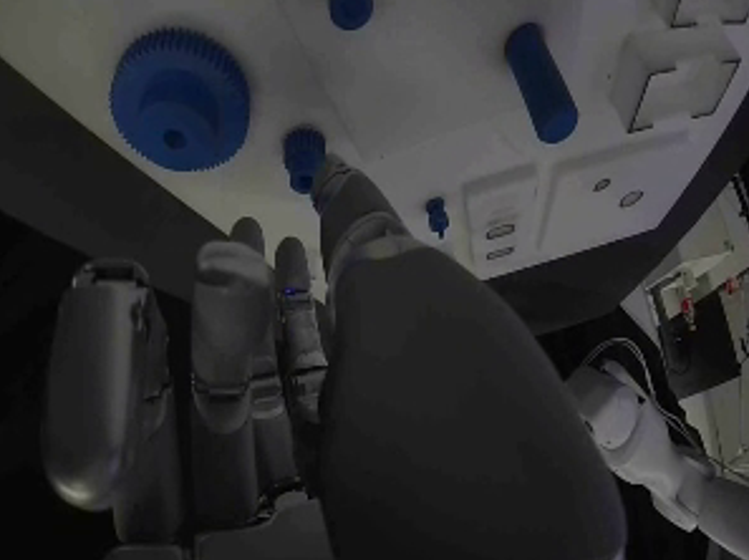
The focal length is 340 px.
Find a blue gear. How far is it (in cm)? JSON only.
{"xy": [172, 99], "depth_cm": 10.8}
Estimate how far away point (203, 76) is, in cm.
11.2
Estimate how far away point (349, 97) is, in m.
0.13
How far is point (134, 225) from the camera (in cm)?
20.2
